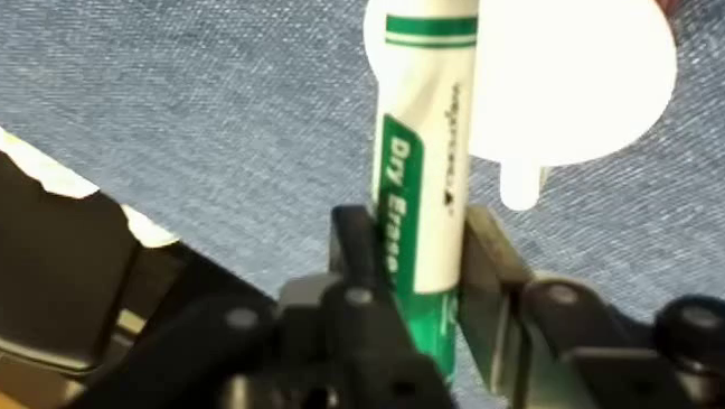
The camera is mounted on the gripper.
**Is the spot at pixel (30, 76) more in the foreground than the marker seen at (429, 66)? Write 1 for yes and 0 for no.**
0

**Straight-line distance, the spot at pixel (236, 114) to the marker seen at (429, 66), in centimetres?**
Looks like 35 centimetres.

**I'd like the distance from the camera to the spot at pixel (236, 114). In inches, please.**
The spot at pixel (236, 114) sits about 19 inches away.

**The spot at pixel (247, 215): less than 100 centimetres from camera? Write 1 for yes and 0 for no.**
1

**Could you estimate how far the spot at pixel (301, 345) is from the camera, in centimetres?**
About 12 centimetres from the camera.

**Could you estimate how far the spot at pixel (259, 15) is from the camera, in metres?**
Roughly 0.41 metres from the viewpoint.

